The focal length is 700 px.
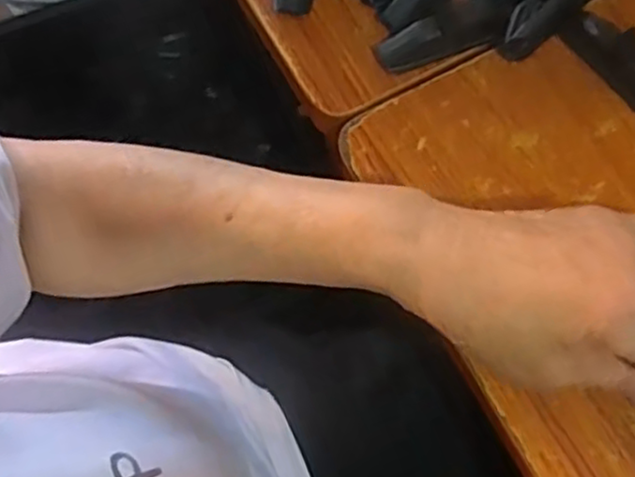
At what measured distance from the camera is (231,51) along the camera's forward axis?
0.838m

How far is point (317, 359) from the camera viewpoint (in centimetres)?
45.7

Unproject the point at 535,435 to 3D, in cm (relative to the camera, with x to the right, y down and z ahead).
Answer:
(9.8, 8.8, 31.2)

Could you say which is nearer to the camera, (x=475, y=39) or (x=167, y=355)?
(x=475, y=39)

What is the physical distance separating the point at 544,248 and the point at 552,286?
1.8 centimetres

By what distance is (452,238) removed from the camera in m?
0.284

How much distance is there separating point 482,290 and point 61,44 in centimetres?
67.2

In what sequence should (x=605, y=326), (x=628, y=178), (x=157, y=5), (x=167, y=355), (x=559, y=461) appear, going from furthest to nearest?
(x=157, y=5) → (x=167, y=355) → (x=628, y=178) → (x=559, y=461) → (x=605, y=326)

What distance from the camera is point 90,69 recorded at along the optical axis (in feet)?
2.708

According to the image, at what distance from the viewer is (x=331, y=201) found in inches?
11.95

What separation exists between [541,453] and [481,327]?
7.6 cm

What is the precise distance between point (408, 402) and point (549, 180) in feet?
0.590

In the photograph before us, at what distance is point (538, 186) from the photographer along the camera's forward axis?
34.9 centimetres

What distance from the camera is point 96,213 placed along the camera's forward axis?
1.043 ft

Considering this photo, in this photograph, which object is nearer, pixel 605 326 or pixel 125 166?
pixel 605 326

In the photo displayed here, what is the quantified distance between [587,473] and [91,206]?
0.814ft

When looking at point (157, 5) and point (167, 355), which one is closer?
point (167, 355)

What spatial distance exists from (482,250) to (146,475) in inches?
5.94

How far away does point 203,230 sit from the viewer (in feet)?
1.014

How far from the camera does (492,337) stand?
0.277m

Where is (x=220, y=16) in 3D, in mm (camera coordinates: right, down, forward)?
(-111, -257, 807)

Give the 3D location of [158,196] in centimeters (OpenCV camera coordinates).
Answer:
(-6.8, -1.8, 31.1)

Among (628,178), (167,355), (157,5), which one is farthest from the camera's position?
(157,5)
